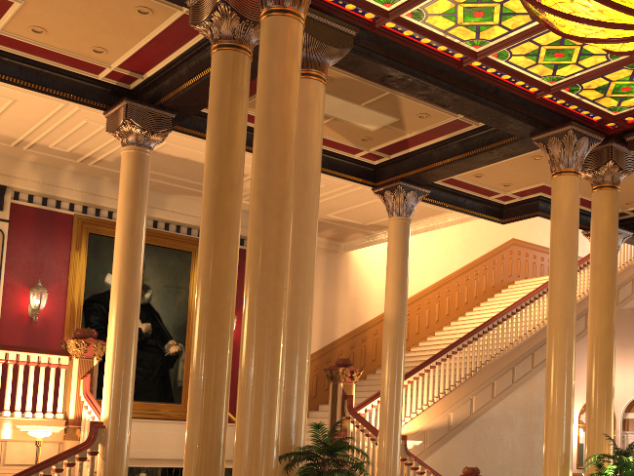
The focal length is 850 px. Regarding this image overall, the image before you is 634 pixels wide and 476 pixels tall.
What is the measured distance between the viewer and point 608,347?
10490 millimetres

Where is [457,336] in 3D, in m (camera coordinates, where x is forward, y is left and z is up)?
(19.08, -3.25, -2.22)

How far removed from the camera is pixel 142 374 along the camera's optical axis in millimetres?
15429

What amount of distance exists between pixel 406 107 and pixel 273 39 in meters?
4.22

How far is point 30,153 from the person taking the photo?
14199 millimetres

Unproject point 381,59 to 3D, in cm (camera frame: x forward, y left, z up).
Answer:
(926, -67, 184)

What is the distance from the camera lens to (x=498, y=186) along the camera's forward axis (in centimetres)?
1401

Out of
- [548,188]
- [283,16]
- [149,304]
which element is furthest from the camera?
[149,304]

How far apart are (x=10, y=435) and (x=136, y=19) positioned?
5.11 m

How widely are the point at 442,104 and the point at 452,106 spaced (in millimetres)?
126

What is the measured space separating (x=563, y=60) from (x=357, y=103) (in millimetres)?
2697

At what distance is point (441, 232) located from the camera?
20.7m

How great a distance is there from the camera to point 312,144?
26.9 feet

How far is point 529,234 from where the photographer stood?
22.7 meters

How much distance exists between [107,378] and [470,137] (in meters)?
5.69

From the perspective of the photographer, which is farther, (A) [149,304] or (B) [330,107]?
(A) [149,304]

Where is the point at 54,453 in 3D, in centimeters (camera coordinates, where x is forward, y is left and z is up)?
(1080, 330, -274)

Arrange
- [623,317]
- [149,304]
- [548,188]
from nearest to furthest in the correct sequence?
[548,188]
[149,304]
[623,317]

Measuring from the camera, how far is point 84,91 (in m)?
10.9

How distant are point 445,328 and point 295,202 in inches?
505

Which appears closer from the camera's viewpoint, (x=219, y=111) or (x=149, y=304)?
(x=219, y=111)

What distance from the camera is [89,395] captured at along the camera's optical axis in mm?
10874
